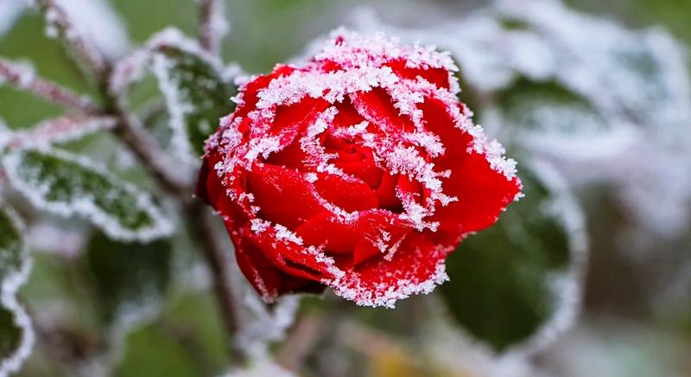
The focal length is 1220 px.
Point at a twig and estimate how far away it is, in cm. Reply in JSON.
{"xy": [216, 269], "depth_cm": 24.6}
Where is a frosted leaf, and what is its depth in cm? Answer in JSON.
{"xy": [522, 269], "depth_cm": 26.6}
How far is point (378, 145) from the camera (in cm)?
18.3
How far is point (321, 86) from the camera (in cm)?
18.5
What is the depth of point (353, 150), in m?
0.185
